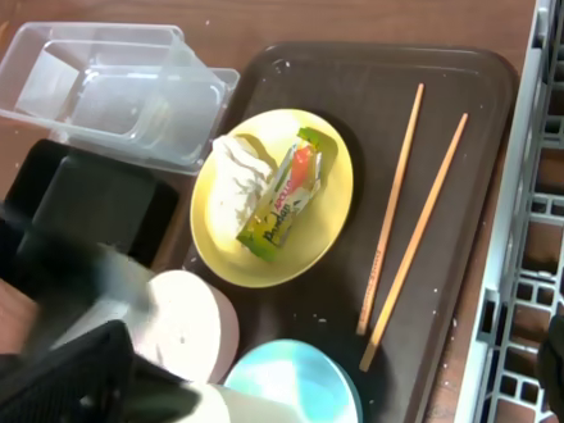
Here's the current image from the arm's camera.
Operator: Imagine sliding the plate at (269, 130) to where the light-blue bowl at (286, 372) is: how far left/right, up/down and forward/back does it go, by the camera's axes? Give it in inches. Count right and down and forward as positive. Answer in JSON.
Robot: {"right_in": 1.2, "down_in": 8.4, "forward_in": -4.7}
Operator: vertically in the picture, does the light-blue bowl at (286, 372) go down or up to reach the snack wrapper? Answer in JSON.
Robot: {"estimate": "up"}
